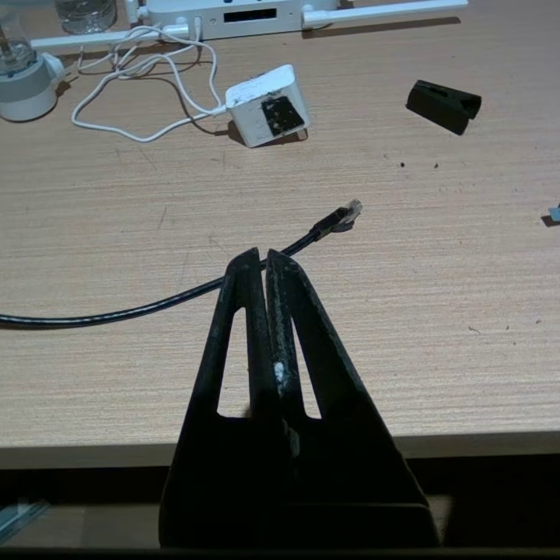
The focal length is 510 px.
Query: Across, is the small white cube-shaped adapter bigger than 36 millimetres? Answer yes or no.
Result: Yes
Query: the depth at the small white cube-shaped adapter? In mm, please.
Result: Roughly 416 millimetres
